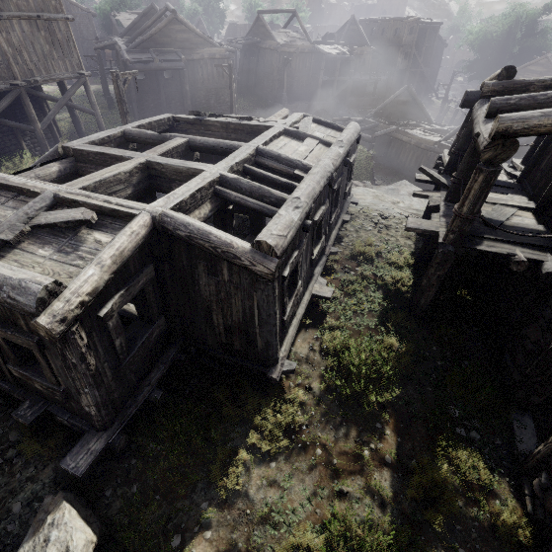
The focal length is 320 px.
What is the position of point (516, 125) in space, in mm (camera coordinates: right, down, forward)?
(4173, -2620, 5604)

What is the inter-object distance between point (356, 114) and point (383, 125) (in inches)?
513

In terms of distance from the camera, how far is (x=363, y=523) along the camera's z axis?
5.27 meters

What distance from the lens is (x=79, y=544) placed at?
157 inches

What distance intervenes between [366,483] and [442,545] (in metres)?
1.27

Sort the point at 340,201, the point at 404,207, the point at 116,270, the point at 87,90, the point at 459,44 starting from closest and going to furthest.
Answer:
the point at 116,270, the point at 340,201, the point at 404,207, the point at 87,90, the point at 459,44

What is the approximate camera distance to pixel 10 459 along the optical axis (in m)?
5.64

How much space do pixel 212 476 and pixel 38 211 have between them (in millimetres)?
5760

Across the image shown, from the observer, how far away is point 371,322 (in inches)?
341

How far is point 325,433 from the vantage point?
250 inches

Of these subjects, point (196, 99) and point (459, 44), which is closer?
point (196, 99)

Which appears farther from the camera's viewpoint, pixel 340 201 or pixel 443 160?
pixel 443 160

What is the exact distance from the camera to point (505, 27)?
42.9 meters

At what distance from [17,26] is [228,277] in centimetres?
2038

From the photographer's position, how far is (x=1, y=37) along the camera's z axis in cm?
1481

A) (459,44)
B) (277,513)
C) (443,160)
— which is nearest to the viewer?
(277,513)

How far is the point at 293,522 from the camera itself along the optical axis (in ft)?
16.7

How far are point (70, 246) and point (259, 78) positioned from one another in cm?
4299

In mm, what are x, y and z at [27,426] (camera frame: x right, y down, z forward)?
(-4779, 2867, 5941)

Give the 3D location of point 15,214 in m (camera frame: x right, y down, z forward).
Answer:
(-4.72, -1.11, 5.48)

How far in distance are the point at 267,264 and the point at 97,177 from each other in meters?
4.45

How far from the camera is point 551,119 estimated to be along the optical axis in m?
5.41

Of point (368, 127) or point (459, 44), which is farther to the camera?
point (459, 44)
